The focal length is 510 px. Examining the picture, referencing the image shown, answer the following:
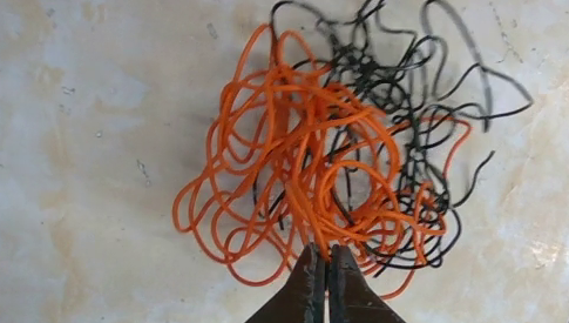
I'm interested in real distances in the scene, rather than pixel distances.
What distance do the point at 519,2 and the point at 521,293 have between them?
0.469ft

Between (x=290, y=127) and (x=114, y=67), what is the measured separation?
2.81 inches

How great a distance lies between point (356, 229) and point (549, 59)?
0.434 ft

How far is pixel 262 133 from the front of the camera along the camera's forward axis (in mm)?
211

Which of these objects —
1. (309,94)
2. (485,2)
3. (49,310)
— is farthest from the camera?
(485,2)

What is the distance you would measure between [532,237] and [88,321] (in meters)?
0.21

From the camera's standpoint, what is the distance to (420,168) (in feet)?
0.75

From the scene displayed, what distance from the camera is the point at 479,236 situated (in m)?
0.24

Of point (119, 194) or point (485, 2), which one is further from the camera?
point (485, 2)

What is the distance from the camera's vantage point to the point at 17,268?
0.665ft

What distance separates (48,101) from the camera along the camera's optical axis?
7.84 inches

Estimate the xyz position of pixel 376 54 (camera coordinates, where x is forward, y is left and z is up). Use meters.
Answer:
(0.220, -0.040, 0.046)

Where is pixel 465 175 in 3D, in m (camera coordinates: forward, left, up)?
(0.234, -0.086, -0.007)

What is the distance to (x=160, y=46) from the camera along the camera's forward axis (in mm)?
204

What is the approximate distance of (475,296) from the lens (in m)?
0.24

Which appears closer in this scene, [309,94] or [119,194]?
[309,94]

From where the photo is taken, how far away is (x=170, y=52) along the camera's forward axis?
205 millimetres

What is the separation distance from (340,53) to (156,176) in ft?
0.30

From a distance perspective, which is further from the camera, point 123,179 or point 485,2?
point 485,2

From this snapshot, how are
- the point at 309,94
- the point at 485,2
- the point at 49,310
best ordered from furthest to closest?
the point at 485,2 → the point at 49,310 → the point at 309,94

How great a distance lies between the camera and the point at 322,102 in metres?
0.18

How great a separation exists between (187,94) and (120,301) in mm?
89

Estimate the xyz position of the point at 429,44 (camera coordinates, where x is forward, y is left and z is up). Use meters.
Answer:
(0.224, -0.065, 0.052)
